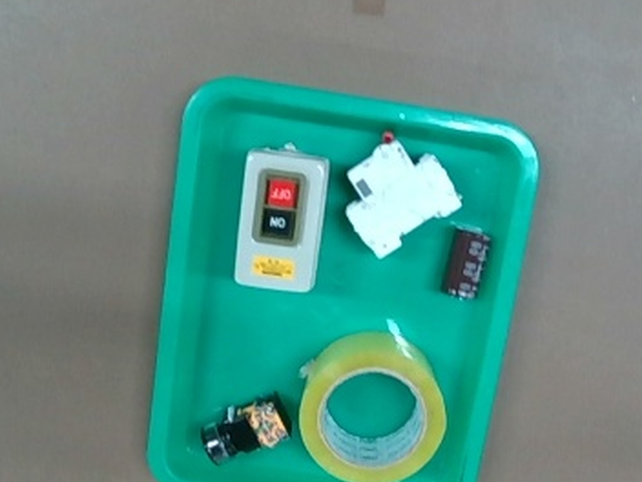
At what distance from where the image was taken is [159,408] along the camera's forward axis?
1.817ft

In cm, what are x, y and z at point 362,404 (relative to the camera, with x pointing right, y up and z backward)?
(3.4, -13.5, -57.9)

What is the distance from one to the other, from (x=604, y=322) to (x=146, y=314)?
1.217 feet

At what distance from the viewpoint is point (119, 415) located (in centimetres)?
58.8

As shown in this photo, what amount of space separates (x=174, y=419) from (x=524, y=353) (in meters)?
0.288

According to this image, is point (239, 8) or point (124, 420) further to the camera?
point (124, 420)

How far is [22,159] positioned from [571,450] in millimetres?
503

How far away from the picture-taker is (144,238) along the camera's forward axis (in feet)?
1.851

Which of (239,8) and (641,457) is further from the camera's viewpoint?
(641,457)

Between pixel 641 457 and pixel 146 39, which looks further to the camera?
pixel 641 457

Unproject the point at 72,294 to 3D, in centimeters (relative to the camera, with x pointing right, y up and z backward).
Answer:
(-19.9, -4.4, -57.3)

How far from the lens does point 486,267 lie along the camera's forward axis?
0.544 metres

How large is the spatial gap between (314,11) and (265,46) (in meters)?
0.045

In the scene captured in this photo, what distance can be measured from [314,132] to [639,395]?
1.127 ft

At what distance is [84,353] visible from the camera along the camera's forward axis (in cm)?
58.1

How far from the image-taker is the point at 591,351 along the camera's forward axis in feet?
1.858

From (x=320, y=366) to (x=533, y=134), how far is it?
242 millimetres

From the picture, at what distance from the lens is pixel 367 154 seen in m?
0.544

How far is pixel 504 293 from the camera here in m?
0.533

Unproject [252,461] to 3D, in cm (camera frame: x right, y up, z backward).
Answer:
(-5.7, -18.3, -58.3)

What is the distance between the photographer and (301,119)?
541mm
